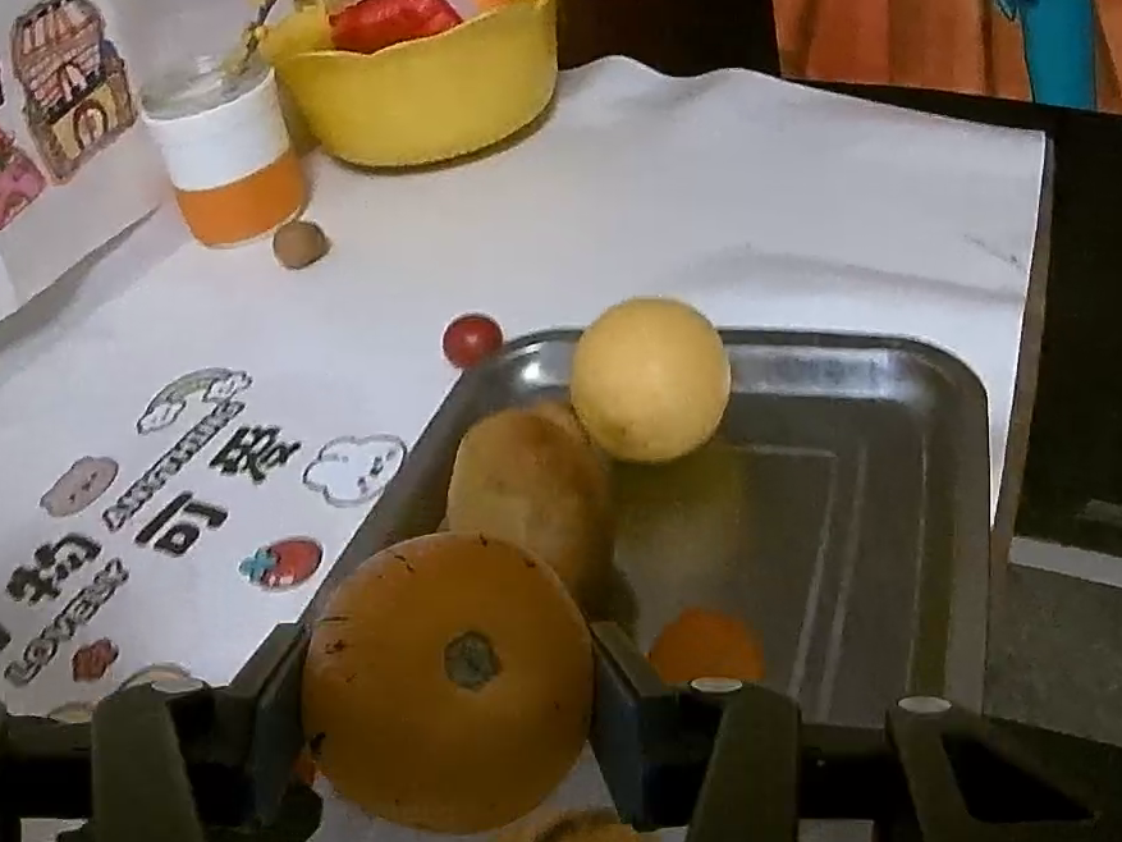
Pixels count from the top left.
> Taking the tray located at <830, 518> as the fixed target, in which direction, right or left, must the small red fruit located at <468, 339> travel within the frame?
right
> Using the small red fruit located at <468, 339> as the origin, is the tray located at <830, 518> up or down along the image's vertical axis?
down
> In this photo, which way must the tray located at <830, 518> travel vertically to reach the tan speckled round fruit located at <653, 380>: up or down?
up
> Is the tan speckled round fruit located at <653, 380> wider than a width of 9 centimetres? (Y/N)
N
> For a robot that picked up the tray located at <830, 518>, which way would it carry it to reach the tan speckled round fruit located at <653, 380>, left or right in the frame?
left
